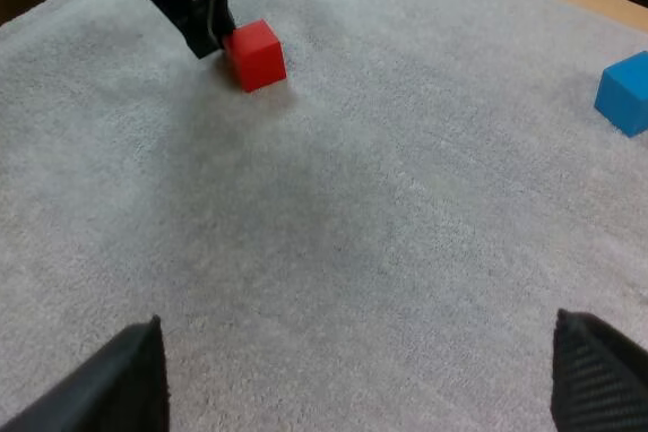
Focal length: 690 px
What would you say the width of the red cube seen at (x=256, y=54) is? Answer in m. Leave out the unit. 0.045
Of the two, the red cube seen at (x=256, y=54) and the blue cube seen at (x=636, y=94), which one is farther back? red cube
